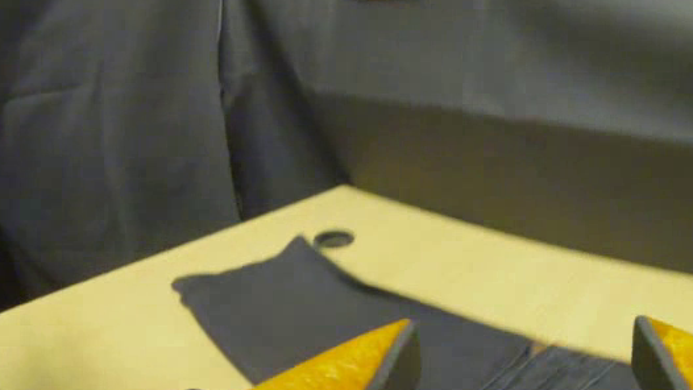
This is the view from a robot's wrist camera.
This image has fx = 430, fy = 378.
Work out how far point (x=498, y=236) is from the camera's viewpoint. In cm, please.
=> 48.3 cm
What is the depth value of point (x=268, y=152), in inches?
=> 28.5 in
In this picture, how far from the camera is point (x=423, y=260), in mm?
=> 461 mm
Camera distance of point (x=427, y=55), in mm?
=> 433 mm
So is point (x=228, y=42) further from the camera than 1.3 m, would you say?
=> no
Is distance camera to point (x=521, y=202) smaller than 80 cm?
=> yes
